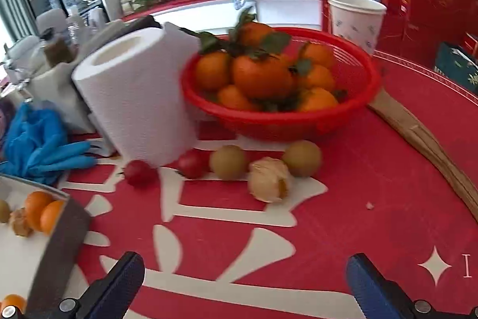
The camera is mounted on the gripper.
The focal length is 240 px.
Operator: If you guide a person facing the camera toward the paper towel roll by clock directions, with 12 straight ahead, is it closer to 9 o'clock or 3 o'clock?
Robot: 3 o'clock
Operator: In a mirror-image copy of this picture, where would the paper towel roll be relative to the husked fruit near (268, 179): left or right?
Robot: Right
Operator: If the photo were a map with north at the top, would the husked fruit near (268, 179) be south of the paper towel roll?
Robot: Yes
